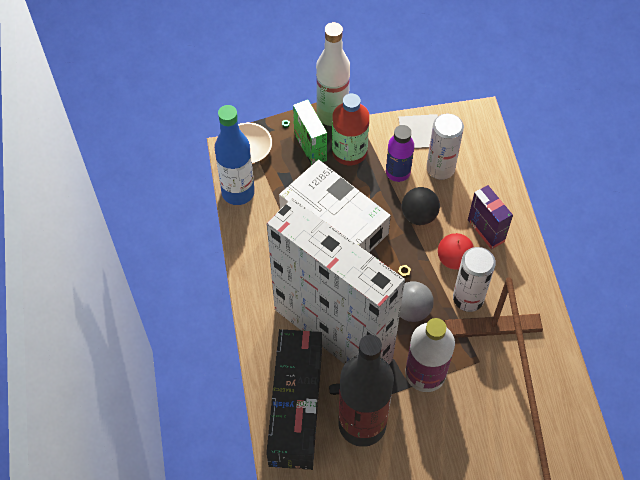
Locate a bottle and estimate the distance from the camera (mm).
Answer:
(400, 154), 1727 mm

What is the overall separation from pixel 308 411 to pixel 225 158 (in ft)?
1.459

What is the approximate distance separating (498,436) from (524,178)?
1.458m

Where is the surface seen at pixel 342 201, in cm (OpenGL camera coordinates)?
(3.9, 6.6, -170.3)

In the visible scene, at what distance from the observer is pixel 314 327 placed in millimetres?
1596

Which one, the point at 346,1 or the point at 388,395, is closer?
the point at 388,395

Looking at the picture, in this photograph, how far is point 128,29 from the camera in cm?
318.8

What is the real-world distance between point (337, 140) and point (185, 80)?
1426mm

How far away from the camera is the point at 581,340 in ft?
8.656

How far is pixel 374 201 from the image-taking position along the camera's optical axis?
1.778m

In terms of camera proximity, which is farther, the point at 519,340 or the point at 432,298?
the point at 432,298

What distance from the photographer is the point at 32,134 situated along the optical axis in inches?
54.71

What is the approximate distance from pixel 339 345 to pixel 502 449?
0.300 m

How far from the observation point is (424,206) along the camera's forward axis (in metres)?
1.701

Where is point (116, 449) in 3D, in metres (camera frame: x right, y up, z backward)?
(-0.352, -0.362, -1.720)

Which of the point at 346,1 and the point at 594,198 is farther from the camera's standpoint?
the point at 346,1

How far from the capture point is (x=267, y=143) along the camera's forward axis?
1822mm

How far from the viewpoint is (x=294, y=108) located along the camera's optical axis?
1778 mm
